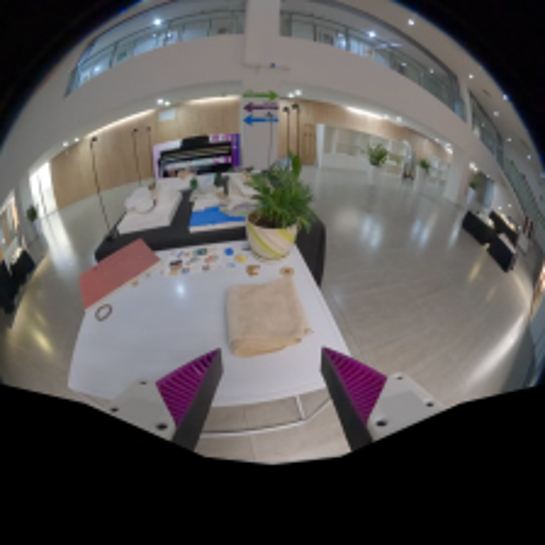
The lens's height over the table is 46.5 centimetres.
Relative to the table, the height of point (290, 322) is 3.1 centimetres.
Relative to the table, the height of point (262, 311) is 2.9 centimetres.
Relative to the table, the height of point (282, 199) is 23.5 centimetres.
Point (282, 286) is 3.6 centimetres above the table.
